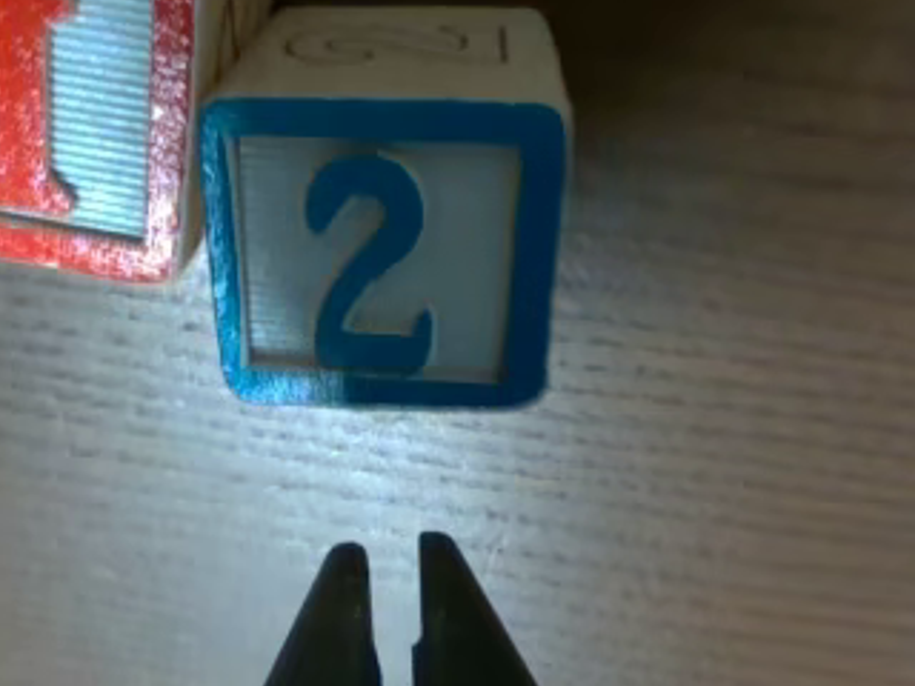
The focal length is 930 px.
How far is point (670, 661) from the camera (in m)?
0.14
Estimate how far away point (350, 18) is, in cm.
9.2
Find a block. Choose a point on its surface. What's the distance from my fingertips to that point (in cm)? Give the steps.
Where the fingertips would meet: at (366, 622), depth: about 9.5 cm
Block: at (387, 112), depth: about 7.2 cm
Forward = object depth - fingertip depth = 7.2 - 9.5 = -2.3 cm
Right of the fingertips: about 0.2 cm
Down from the fingertips: about -4.8 cm
Distance = sqrt(forward^2 + right^2 + down^2) = sqrt((-2.3)^2 + 0.2^2 + (-4.8)^2) = 5.3 cm
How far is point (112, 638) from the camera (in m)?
0.15
